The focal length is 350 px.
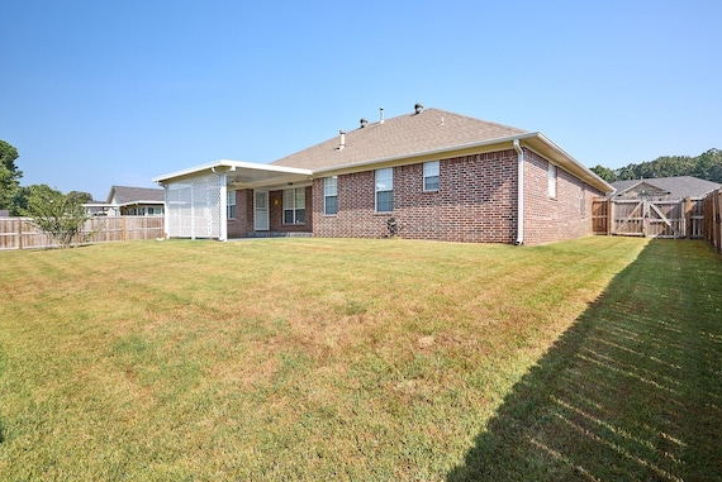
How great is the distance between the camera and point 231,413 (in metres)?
2.50

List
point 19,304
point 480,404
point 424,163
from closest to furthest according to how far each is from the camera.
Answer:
point 480,404
point 19,304
point 424,163

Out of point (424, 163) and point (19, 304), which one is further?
point (424, 163)

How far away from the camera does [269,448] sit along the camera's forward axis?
6.95 feet

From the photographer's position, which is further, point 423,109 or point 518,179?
point 423,109

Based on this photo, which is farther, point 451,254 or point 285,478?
point 451,254

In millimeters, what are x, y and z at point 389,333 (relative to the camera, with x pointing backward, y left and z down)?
(-3675, -310, 974)

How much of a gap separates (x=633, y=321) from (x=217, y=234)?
15701mm

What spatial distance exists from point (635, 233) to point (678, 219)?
1891 millimetres

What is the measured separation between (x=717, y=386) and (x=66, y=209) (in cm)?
1983

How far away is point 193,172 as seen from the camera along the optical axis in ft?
53.7

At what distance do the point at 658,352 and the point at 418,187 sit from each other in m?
9.79

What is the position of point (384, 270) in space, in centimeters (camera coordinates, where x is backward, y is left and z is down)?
(-646, -45, 53)

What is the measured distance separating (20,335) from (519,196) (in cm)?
1070

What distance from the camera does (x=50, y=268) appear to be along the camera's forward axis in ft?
29.2

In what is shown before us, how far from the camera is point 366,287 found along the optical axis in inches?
209

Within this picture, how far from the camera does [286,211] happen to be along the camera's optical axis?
1965 cm

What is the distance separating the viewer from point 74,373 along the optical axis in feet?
10.5

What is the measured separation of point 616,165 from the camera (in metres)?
72.5

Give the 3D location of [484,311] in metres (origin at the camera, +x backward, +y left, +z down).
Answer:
(-4.16, -1.51, 0.85)

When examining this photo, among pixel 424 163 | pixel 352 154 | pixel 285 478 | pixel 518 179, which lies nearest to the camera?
pixel 285 478

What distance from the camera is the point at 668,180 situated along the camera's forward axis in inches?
1471

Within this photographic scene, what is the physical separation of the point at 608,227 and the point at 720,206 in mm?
10428
